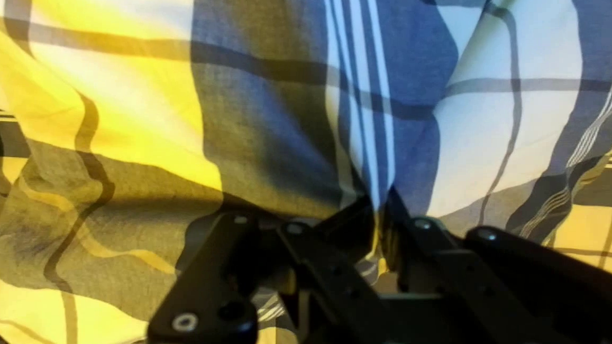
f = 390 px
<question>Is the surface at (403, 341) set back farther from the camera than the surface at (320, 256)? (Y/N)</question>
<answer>N</answer>
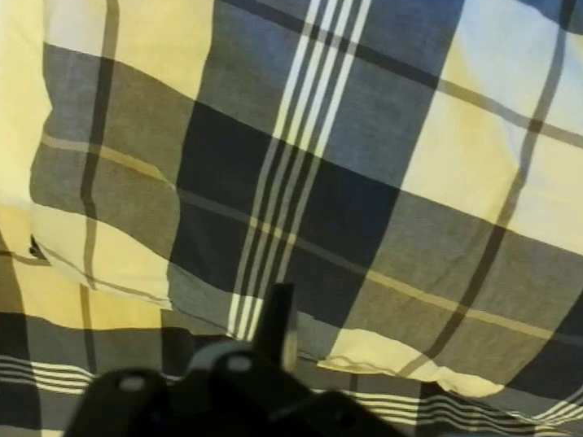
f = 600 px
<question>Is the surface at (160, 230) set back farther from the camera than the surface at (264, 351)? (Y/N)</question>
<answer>Y</answer>
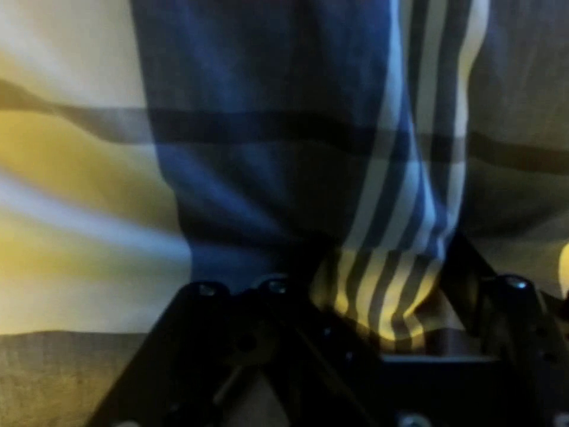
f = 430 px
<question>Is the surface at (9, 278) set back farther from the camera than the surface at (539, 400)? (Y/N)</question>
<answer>Y</answer>
